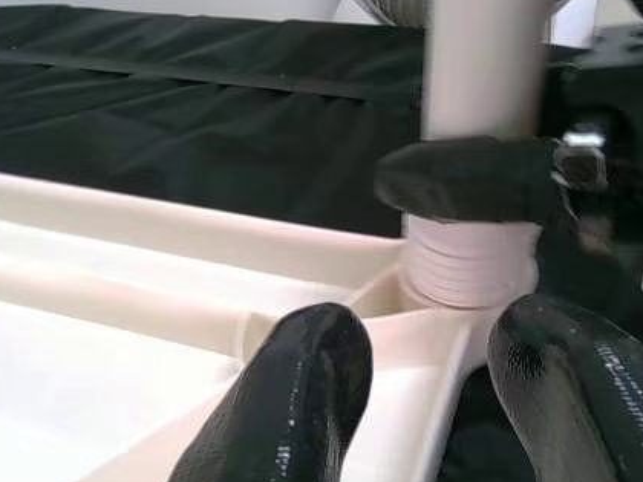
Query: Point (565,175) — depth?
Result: 16.5 centimeters
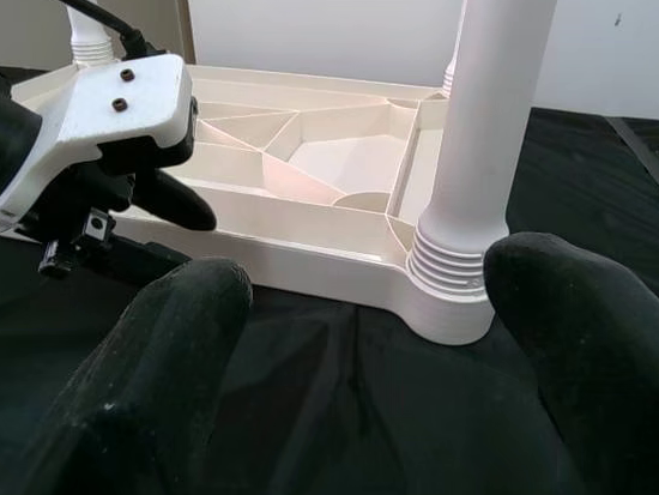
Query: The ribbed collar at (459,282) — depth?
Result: 20.5 centimeters
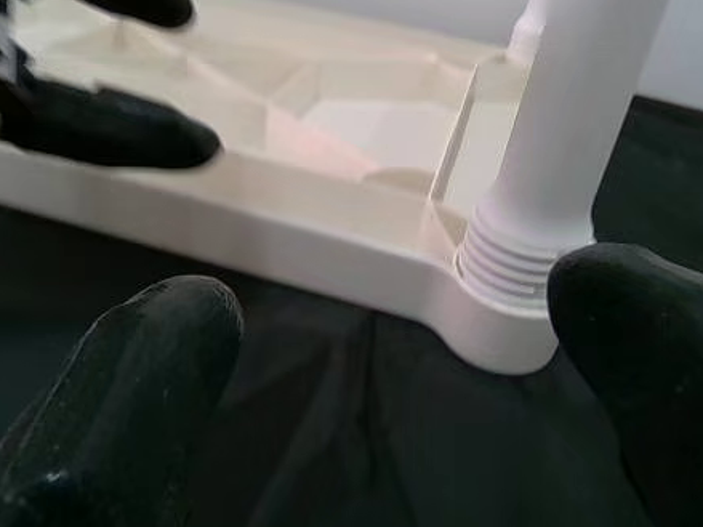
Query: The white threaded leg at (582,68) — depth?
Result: 18.2 centimeters
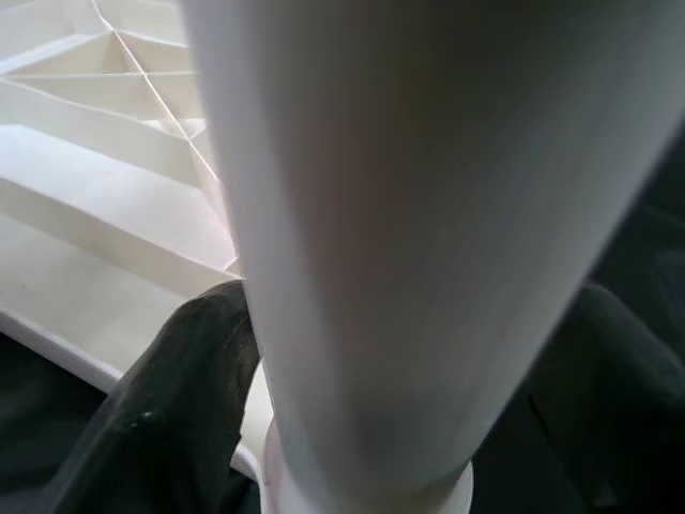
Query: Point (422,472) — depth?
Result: 6.7 centimeters
